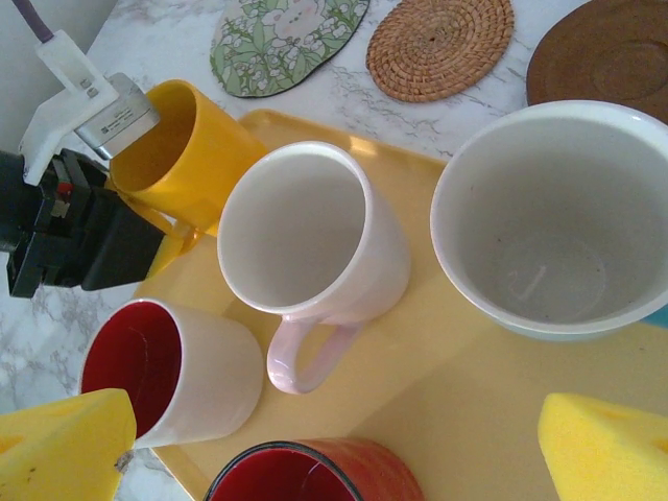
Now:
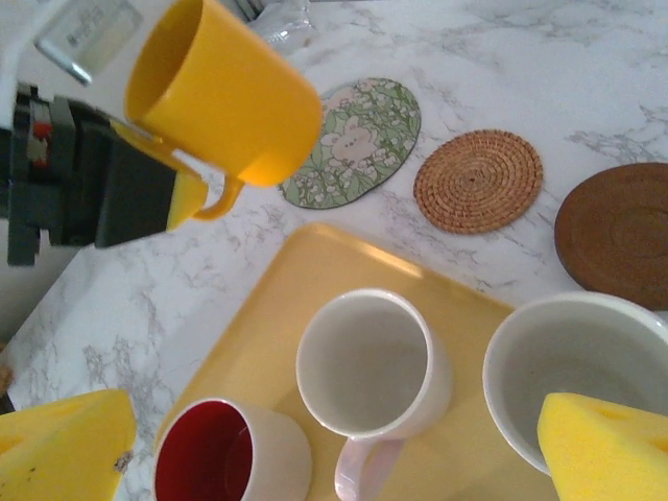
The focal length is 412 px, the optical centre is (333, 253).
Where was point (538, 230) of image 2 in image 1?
[507, 87]
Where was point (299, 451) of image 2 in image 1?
[246, 353]
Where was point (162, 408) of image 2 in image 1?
hidden
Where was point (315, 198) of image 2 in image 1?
[258, 86]
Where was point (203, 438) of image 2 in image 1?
[139, 349]
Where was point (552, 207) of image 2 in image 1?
[525, 59]
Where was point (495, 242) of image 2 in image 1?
[458, 107]
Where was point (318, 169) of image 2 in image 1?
[261, 53]
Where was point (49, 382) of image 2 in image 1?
out of view
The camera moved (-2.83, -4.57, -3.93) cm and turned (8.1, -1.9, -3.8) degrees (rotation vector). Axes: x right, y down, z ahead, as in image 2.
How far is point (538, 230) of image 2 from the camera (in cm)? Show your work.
Match in image 1: (507, 87)
Lens distortion: small
Corrected for the turn = (507, 87) rotated by (-8.1, 1.9, 3.8) degrees = (524, 161)
Shift in y = 161 − 230 = -69 px
Pixels from centre = 161 − 253 = -92 px
Depth = (focal length × move down − pixels from centre × move ahead) / shift = (412 × (-4.57) − (-92) × (-3.93)) / (-69) = (-1882.84 − 361.56) / (-69) = -2244.4 / (-69) = 32.5 cm
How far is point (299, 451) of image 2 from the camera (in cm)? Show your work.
Match in image 1: (246, 353)
Lens distortion: small
Corrected for the turn = (246, 353) rotated by (-8.1, 1.9, 3.8) degrees = (248, 410)
Shift in x = 248 − 299 = -51 px
Pixels from centre = 248 − 333 = -85 px
Depth = (focal length × move right − pixels from centre × move ahead) / shift = (412 × (-2.83) − (-85) × (-3.93)) / (-51) = (-1165.96 − 334.05) / (-51) = -1500.01 / (-51) = 29.4 cm
